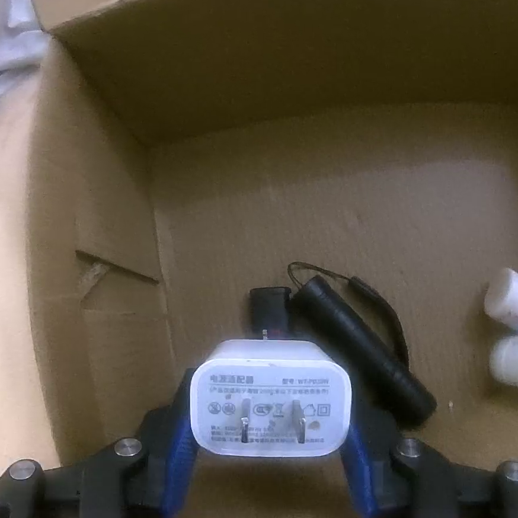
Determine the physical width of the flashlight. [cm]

1.6 cm

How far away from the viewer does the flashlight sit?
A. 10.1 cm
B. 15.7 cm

B.

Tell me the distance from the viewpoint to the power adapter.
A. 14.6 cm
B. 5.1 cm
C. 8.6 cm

C.

